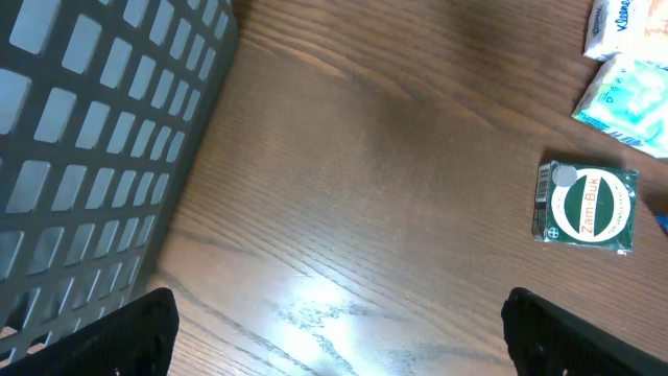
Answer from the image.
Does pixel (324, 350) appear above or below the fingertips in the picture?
Pixel (324, 350) appears below the fingertips in the picture.
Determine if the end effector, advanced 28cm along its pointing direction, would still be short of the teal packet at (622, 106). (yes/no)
no
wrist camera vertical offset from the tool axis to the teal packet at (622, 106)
Moving 1.7cm up aligns it.
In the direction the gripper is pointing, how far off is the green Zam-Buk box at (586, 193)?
Roughly 15.8cm.
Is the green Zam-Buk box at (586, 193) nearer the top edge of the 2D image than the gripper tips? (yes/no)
Yes.
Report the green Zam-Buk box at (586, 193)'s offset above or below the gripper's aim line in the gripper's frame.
Go 4.4cm down.
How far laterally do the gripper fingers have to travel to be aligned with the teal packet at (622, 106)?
Something like 21.6cm right.
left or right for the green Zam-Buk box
Right, judging by the image.
